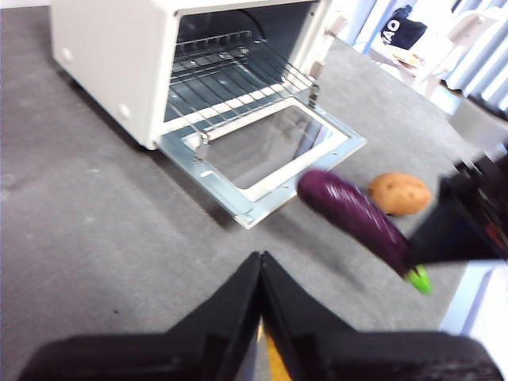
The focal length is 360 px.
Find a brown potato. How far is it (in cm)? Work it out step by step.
Location: (400, 194)
Opposite edges: (369, 194), (430, 194)
Apparent size = 430 - 369 = 61 px
True size ≈ 8.7 cm
Distance from the camera = focal length * true size / apparent size = 360 * 8.7 / 61 = 51.3 cm
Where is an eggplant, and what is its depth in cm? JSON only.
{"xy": [357, 214], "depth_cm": 34.8}
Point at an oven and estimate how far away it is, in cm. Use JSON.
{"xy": [102, 55], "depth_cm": 40.4}
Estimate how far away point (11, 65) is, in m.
0.50
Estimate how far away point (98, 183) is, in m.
0.41
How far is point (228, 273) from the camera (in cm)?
39.0
